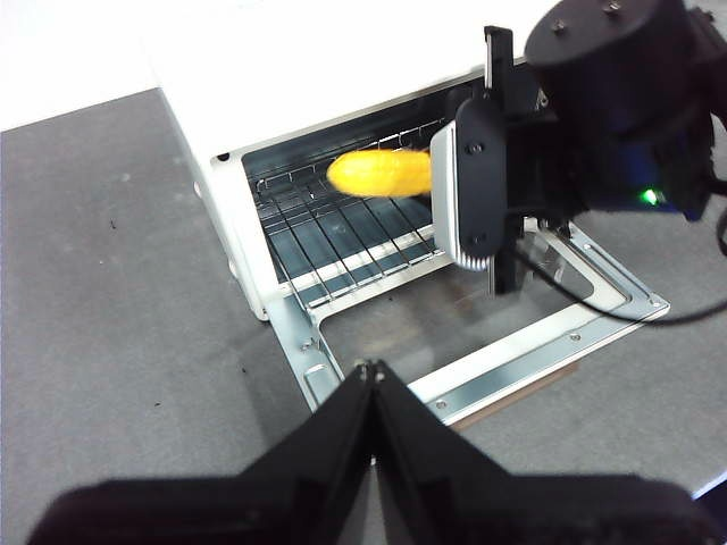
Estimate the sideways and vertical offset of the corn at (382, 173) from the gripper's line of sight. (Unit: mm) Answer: 6 millimeters to the right and 16 millimeters up to line up with the corn at (382, 173).
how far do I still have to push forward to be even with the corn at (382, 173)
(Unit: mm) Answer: Looks like 226 millimeters.
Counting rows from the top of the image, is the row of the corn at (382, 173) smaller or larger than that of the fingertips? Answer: The row number is smaller for the corn at (382, 173).
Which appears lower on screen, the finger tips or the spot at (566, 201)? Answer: In the picture, the finger tips appear lower than the spot at (566, 201).
